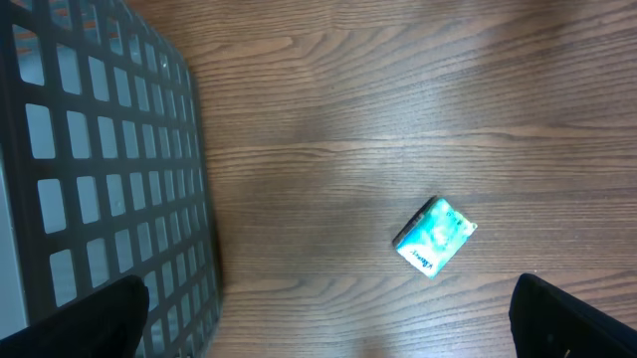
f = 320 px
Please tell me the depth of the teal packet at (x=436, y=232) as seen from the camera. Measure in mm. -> About 335 millimetres
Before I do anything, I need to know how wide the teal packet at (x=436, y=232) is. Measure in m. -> About 0.071 metres
